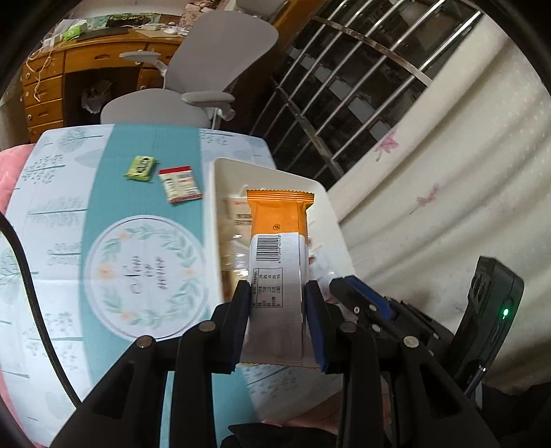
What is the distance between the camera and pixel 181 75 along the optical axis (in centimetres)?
72.6

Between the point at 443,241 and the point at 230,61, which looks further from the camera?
the point at 230,61

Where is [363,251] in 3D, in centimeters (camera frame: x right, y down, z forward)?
(16.2, 3.3, 36.2)

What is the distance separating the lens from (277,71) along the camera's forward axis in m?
0.766

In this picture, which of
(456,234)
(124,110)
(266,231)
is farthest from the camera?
(124,110)

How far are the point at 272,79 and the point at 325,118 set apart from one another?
0.417 m

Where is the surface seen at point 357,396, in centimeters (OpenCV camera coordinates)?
(2.4, 4.6, 4.3)

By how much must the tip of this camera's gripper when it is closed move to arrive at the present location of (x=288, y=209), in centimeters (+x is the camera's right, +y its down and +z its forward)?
(1.1, -5.3, 2.4)

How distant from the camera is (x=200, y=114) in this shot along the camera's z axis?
826 millimetres

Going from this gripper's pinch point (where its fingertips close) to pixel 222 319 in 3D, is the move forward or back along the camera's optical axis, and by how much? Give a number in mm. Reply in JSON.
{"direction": "back", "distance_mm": 46}

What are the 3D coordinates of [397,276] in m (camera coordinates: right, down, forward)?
(0.215, 0.074, 0.318)

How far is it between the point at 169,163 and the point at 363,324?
43.9cm

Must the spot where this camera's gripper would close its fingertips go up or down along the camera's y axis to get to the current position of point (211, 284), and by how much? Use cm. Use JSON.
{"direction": "down", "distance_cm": 3.4}

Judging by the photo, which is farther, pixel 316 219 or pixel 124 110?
pixel 124 110

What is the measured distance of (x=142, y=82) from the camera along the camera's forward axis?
2.548 ft

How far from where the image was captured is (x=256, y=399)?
251mm

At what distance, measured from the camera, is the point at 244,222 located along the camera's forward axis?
0.383 meters

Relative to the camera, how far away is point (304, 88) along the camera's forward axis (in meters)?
0.662

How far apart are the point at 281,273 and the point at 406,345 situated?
0.266 ft

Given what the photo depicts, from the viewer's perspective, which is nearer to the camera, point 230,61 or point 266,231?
point 266,231

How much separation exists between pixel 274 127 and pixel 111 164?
680mm

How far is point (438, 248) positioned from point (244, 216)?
0.341m

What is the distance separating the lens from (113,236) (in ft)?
0.879

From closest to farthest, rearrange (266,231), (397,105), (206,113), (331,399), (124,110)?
(266,231) < (331,399) < (397,105) < (124,110) < (206,113)

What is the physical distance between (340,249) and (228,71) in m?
0.796

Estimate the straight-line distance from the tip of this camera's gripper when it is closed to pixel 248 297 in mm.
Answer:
22

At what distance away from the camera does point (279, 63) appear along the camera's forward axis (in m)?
0.742
